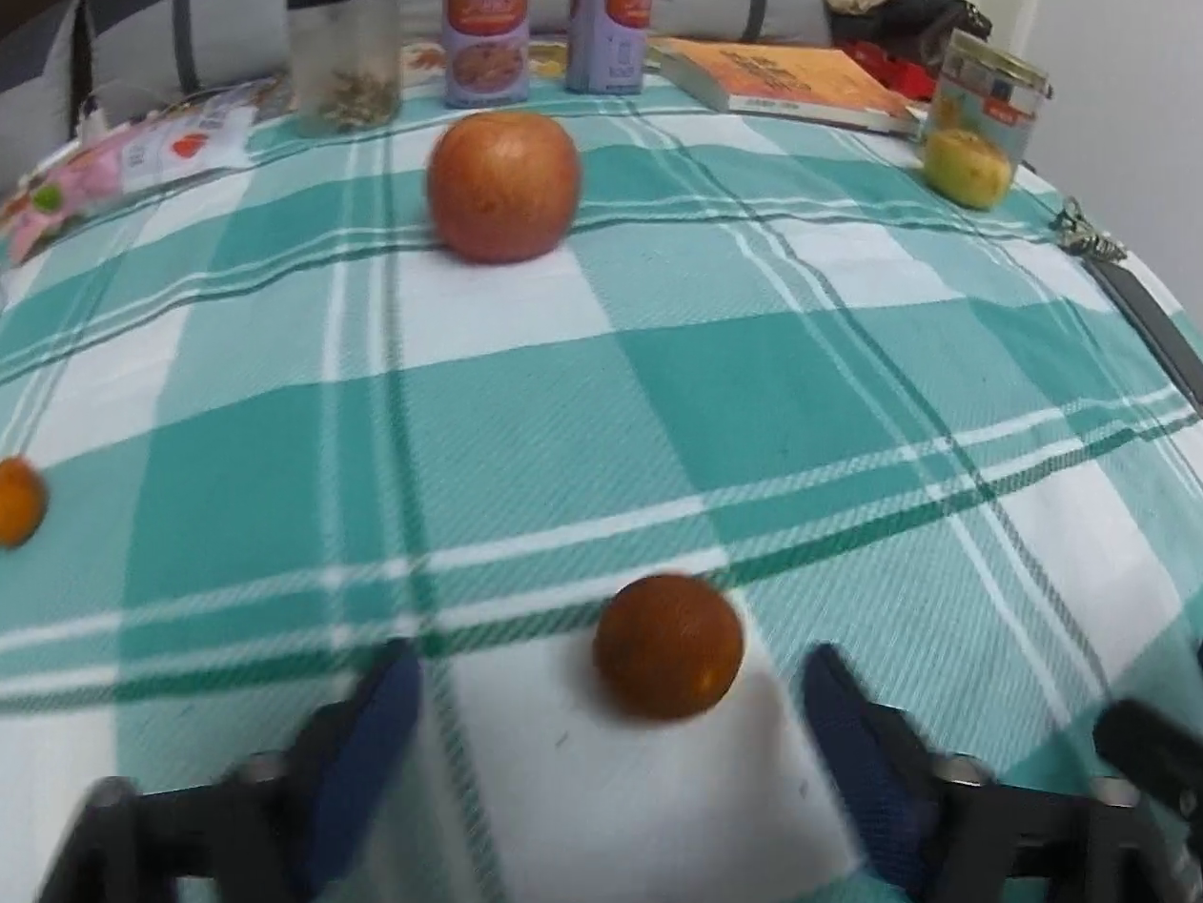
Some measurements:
Input: Which is the smaller object in reality, the yellow-green fruit at pixel (968, 168) or the small orange at pixel (665, 637)?
Output: the small orange
Input: If the orange book at pixel (798, 82) stays put, does the small orange at pixel (665, 637) need a nudge closer to the camera or farther from the camera to meet it?
Output: farther
Input: Against the yellow-green fruit at pixel (968, 168), is the small orange at pixel (665, 637) farther from or nearer to the camera? Reply farther or closer.
Output: closer
Input: Image-space vertical direction needed to move the orange book at pixel (798, 82) onto the small orange at pixel (665, 637): up or down?
Output: down
Input: As seen in the frame, should the small orange at pixel (665, 637) be carried up or down to reach the yellow-green fruit at pixel (968, 168)?
Output: up
Input: The small orange at pixel (665, 637): which way does the yellow-green fruit at pixel (968, 168) have to move to get there, right or left?
Output: left
Input: With the gripper camera fixed, should the orange book at pixel (798, 82) be shifted right or left to centre it horizontally?
Output: left
